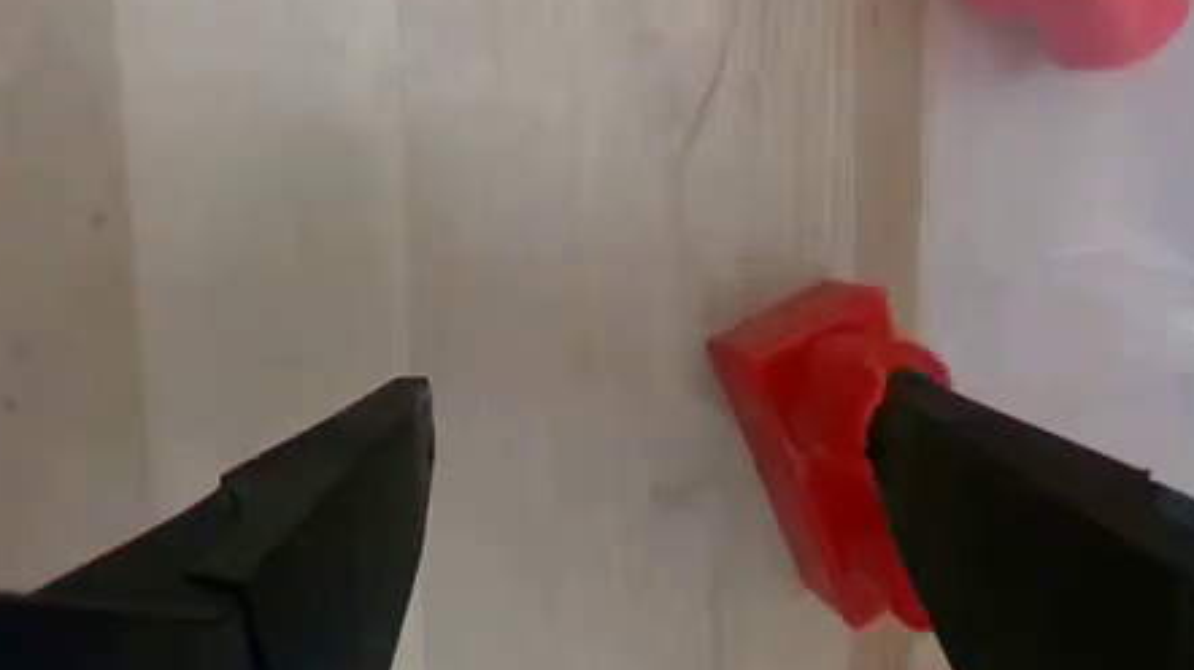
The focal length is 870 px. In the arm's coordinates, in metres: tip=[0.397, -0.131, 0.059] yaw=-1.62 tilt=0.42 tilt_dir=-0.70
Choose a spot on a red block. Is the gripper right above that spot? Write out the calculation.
Red block: at (806, 360)
Going straight down, the gripper lands at: (529, 338)
Gap right in the image ≈ 0.049 m
Gap up in the image ≈ -0.003 m
Image right, in the arm's axes = (cos(yaw), sin(yaw)) = (cos(-1.62), sin(-1.62)) = (-0.049, -0.999)
Image up, in the arm's axes = (-sin(yaw), cos(yaw)) = (0.999, -0.049)
Move = gap right * image right + gap up * image up = 0.049 * (-0.049, -0.999) + (-0.003) * (0.999, -0.049) = (-0.005, -0.049) m
Target = tip + move = (0.397, -0.131) + (-0.005, -0.049) = (0.392, -0.180) m
Length of the move = sqrt((-0.005)^2 + (-0.049)^2) = 0.049 m
Lined up (within 0.02 m)? 0.049 >= 0.02, so no
